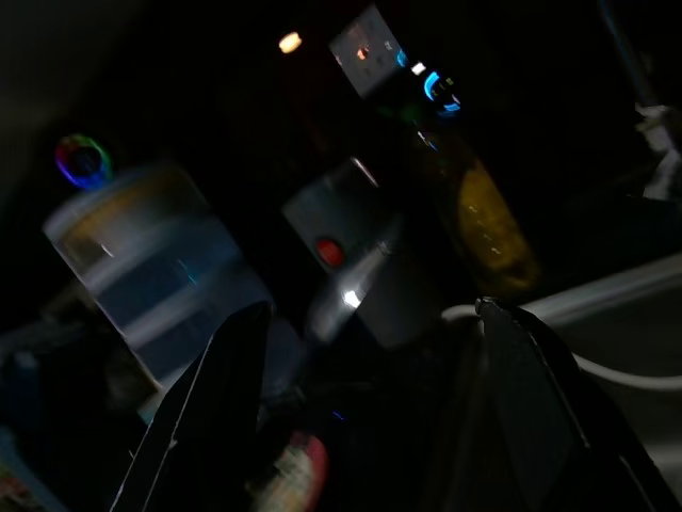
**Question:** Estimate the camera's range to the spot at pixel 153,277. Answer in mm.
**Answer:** It's roughly 631 mm from the lens.

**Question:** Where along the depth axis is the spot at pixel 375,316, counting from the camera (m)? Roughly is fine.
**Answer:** Looks like 0.55 m.

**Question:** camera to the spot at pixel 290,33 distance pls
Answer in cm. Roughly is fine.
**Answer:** Somewhere near 58 cm.

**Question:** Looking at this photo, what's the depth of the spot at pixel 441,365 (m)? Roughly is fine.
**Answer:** Estimated at 0.45 m.

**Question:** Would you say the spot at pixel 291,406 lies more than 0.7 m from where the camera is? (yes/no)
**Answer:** no

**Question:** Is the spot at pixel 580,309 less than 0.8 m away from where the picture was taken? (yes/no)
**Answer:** yes

